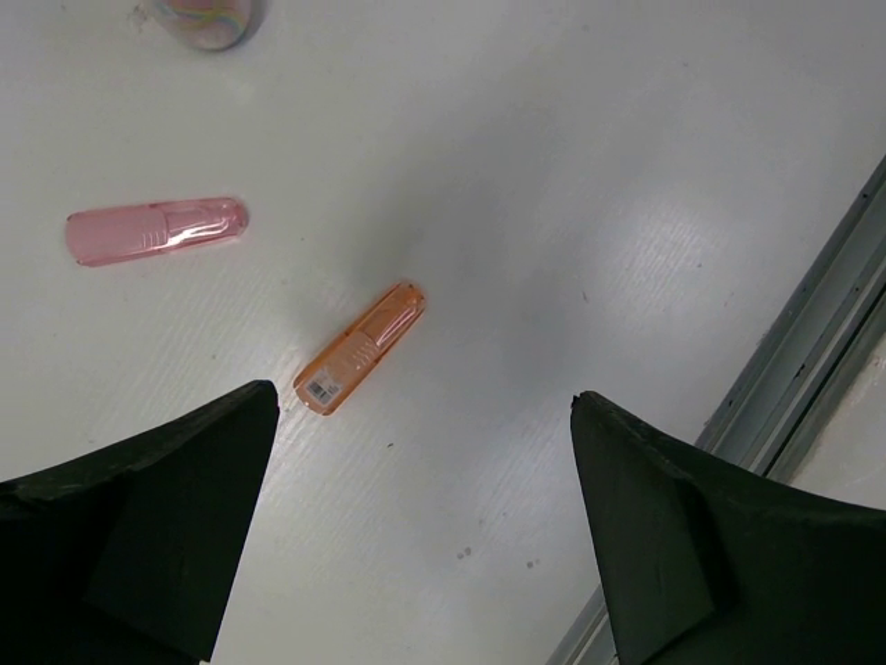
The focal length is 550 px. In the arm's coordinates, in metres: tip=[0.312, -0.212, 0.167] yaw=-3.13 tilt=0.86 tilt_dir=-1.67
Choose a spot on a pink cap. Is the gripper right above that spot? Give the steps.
Pink cap: at (103, 236)
Going straight down, the gripper lands at: (400, 357)
Error right in the picture ≈ -0.150 m
Error up in the picture ≈ 0.062 m
Picture right, in the arm's axes = (cos(yaw), sin(yaw)) = (cos(-3.13), sin(-3.13)) = (-1.000, -0.012)
Picture up, in the arm's axes = (-sin(yaw), cos(yaw)) = (0.012, -1.000)
Move = error right × picture right + error up × picture up = -0.150 × (-1.000, -0.012) + 0.062 × (0.012, -1.000) = (0.151, -0.060) m
Goal = tip + move = (0.312, -0.212) + (0.151, -0.060) = (0.463, -0.272) m
Distance to move = √(0.151² + (-0.060)²) = 0.162 m
Lined up (within 0.02 m)? 0.162 ≥ 0.02, so no
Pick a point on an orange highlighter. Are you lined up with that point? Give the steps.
Orange highlighter: at (324, 384)
Going straight down, the gripper lands at: (400, 357)
Error right in the picture ≈ -0.040 m
Error up in the picture ≈ -0.014 m
Picture right, in the arm's axes = (cos(yaw), sin(yaw)) = (cos(-3.13), sin(-3.13)) = (-1.000, -0.012)
Picture up, in the arm's axes = (-sin(yaw), cos(yaw)) = (0.012, -1.000)
Move = error right × picture right + error up × picture up = -0.040 × (-1.000, -0.012) + (-0.014) × (0.012, -1.000) = (0.040, 0.014) m
Goal = tip + move = (0.312, -0.212) + (0.040, 0.014) = (0.352, -0.198) m
Distance to move = √(0.040² + 0.014²) = 0.042 m
Lined up (within 0.02 m)? 0.042 ≥ 0.02, so no
